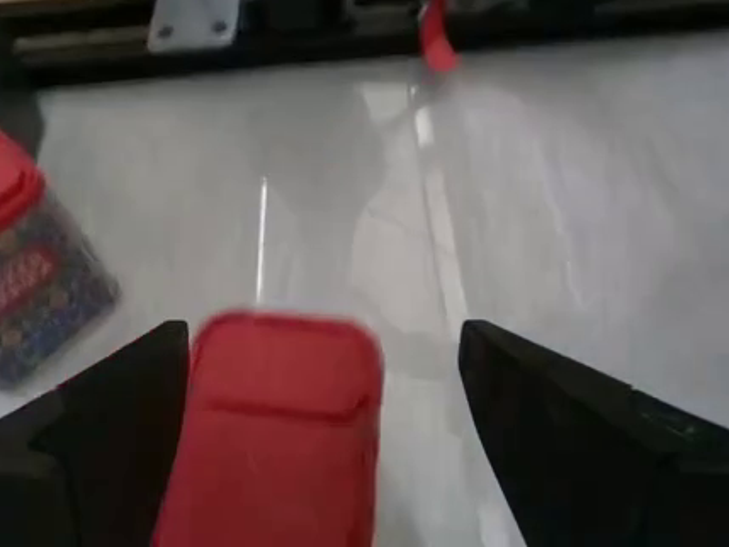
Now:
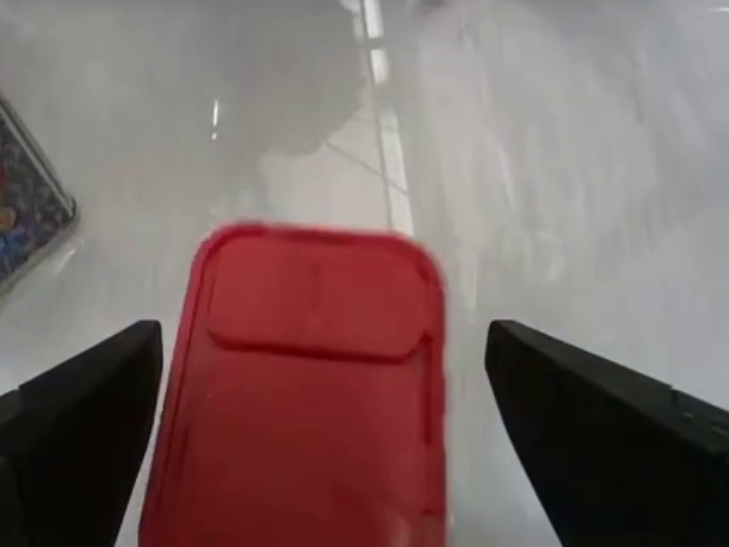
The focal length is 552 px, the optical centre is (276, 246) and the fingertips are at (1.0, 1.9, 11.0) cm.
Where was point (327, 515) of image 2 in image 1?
[278, 535]
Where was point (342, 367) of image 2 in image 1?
[297, 425]
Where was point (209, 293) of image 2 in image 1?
[203, 365]
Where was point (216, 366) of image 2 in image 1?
[205, 421]
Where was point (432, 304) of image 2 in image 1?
[371, 375]
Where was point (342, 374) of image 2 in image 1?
[295, 428]
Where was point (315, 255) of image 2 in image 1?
[282, 337]
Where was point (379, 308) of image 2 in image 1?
[329, 377]
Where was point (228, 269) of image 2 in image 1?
[216, 348]
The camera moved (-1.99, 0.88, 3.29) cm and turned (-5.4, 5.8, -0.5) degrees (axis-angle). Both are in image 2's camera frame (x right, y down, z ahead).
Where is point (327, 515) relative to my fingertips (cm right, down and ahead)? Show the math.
Match in image 1: (278, 535)
Lens distortion: small
Without the rotation = (278, 535) rotated by (5.4, -5.8, 0.5) degrees = (221, 473)
Disparity in x = 221 - 327 = -106 px
Pixels from centre = 221 - 276 = -55 px
Depth = (focal length · move right - pixels from centre · move ahead) / disparity = (552 · (-1.99) - (-55) · 3.29) / (-106) = (-1098.48 - (-180.95)) / (-106) = -917.53 / (-106) = 8.7 cm
Right of the camera = (x - centre x) · depth / focal length = (327 - 276) · 8.7 / 552 = 0.8 cm
Down from the camera = (y - centre y) · depth / focal length = (515 - 246) · 8.7 / 552 = 4.2 cm
From the fingertips = (right, down, depth) - fingertips = (0.8, 4.2, 8.7) - (1.0, 1.9, 11.0) = (-0.2, 2.3, -2.3) cm
Between the fingers? maybe
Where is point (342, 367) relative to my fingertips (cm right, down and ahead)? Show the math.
Match in image 1: (297, 425)
Lens distortion: small
Without the rotation = (297, 425) rotated by (5.4, -5.8, 0.5) degrees = (240, 369)
Disparity in x = 240 - 342 = -102 px
Pixels from centre = 240 - 276 = -36 px
Depth = (focal length · move right - pixels from centre · move ahead) / disparity = (552 · (-1.99) - (-36) · 3.29) / (-102) = (-1098.48 - (-118.44)) / (-102) = -980.04 / (-102) = 9.6 cm
Right of the camera = (x - centre x) · depth / focal length = (342 - 276) · 9.6 / 552 = 1.1 cm
Down from the camera = (y - centre y) · depth / focal length = (367 - 246) · 9.6 / 552 = 2.1 cm
From the fingertips = (right, down, depth) - fingertips = (1.1, 2.1, 9.6) - (1.0, 1.9, 11.0) = (0.1, 0.2, -1.4) cm
Between the fingers? yes
